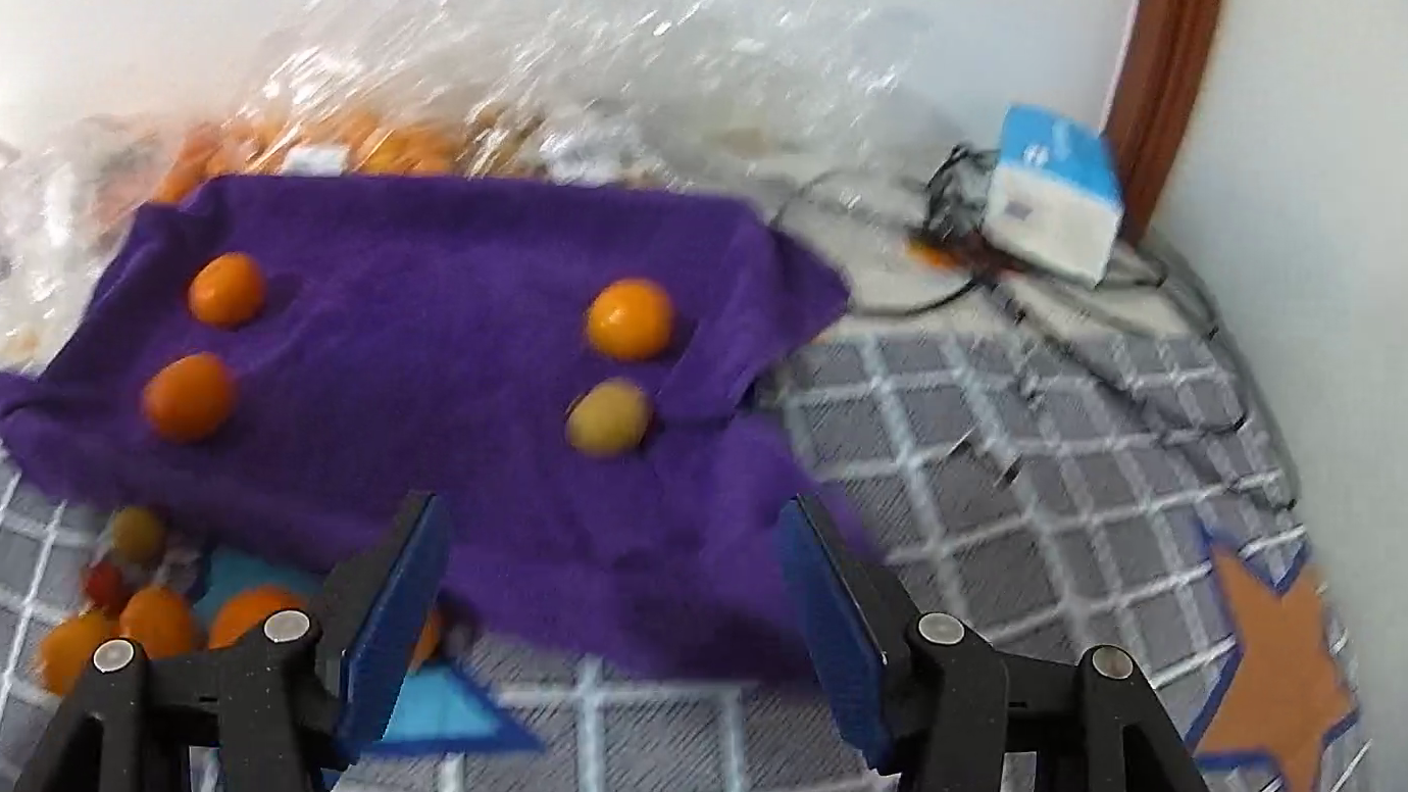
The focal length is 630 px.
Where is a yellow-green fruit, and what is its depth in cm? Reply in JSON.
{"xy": [609, 423], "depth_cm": 22.1}
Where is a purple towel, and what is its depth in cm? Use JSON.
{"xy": [416, 349], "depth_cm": 27.2}
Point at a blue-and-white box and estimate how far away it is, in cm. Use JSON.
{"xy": [1051, 192], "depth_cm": 30.0}
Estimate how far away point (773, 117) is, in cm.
37.0
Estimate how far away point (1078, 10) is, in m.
0.350
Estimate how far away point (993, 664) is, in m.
0.062
